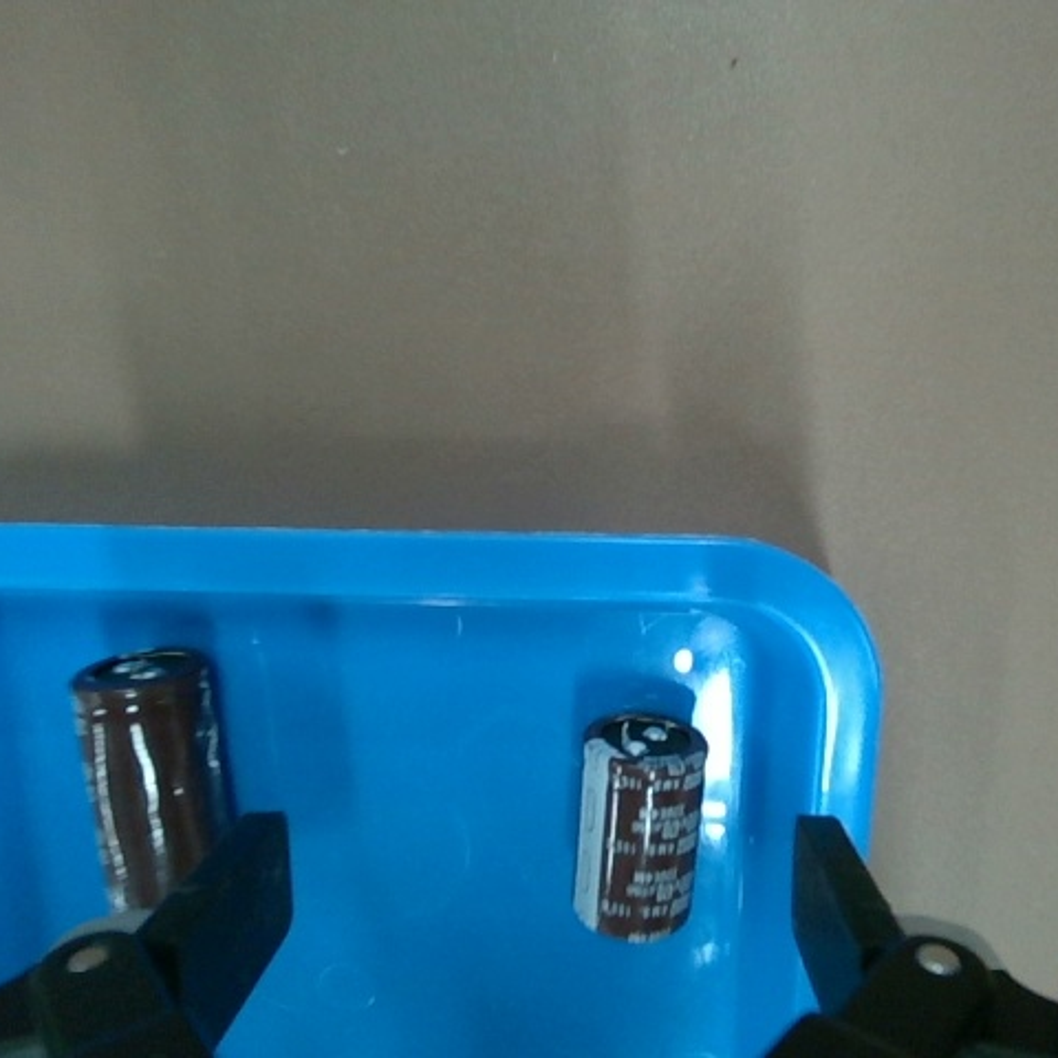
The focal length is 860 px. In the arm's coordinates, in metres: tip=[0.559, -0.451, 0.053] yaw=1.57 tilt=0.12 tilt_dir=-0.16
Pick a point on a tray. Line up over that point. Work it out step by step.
Tray: at (435, 594)
Spot straight below the gripper: (559, 738)
Error right in the picture: about -0.023 m
Error up in the picture: about 0.047 m
Picture right, in the arm's axes = (cos(yaw), sin(yaw)) = (cos(1.57), sin(1.57)) = (0.001, 1.000)
Picture up, in the arm's axes = (-sin(yaw), cos(yaw)) = (-1.000, 0.001)
Move = error right * picture right + error up * picture up = -0.023 * (0.001, 1.000) + 0.047 * (-1.000, 0.001) = (-0.047, -0.023) m
New position = tip + move = (0.559, -0.451) + (-0.047, -0.023) = (0.512, -0.474) m
Distance to move = sqrt((-0.047)^2 + (-0.023)^2) = 0.052 m
Lined up before the move (within 0.02 m)? 0.052 >= 0.02, so no
